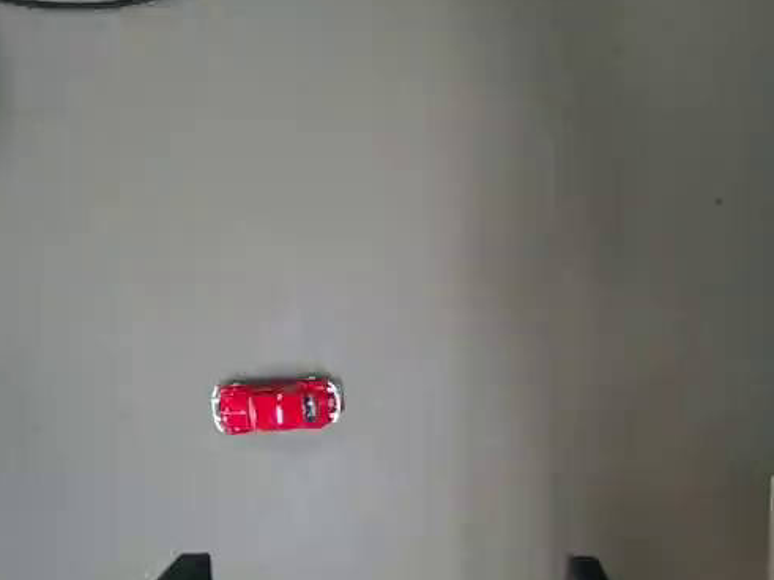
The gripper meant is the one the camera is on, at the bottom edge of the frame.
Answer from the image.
**Does the car at (x=276, y=408) lie closer than 20 cm to the tips of the claw?
1: Yes
2: No**
2: No

